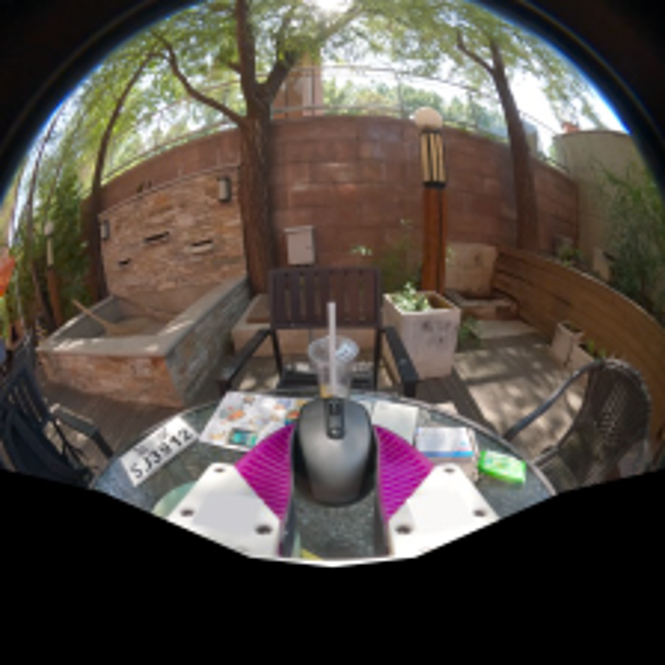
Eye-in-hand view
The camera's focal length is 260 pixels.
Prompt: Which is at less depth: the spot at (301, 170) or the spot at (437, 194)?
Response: spot at (437, 194)

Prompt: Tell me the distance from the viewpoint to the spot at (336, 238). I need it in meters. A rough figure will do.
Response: 3.1

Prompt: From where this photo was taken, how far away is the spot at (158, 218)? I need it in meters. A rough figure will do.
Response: 2.6

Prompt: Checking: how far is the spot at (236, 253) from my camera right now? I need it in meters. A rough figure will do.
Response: 2.9

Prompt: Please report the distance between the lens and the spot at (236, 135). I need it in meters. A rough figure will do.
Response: 2.4

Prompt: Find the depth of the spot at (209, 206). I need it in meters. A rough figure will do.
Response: 2.6

